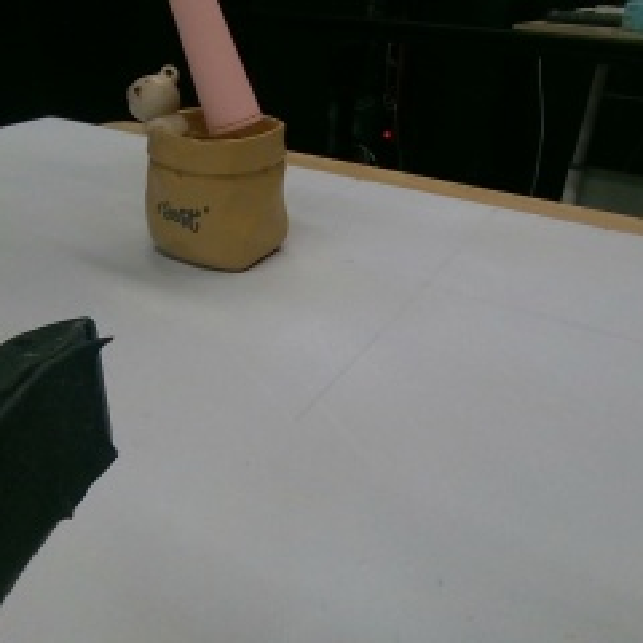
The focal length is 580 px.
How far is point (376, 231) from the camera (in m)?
0.395
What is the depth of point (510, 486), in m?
0.203
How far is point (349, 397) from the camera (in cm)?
24.3
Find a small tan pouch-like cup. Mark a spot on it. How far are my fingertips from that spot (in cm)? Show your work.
Where the fingertips would meet: pixel (387, 366), depth ~ 11.2 cm
Small tan pouch-like cup: pixel (215, 180), depth ~ 30.9 cm
Ahead = object depth - fingertip depth = 30.9 - 11.2 = 19.7 cm
Right of the fingertips ~ -7.5 cm
Down from the fingertips ~ -8.4 cm
Total distance = sqrt(ahead**2 + right**2 + down**2) = sqrt(19.7**2 + (-7.5)**2 + (-8.4)**2) = 22.7 cm
